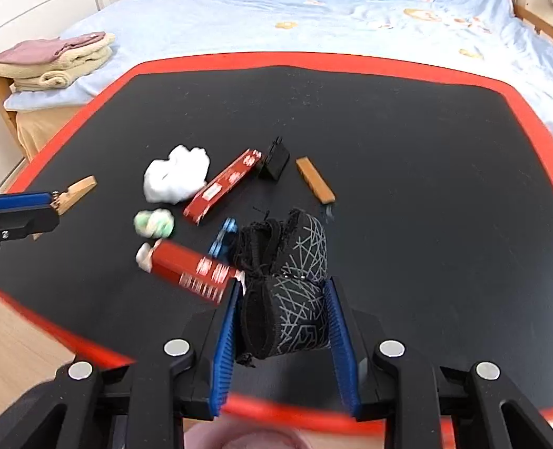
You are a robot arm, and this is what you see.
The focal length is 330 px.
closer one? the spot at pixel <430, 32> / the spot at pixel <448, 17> spot at pixel <430, 32>
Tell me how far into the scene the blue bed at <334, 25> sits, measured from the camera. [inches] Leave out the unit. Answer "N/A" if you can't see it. 31.1
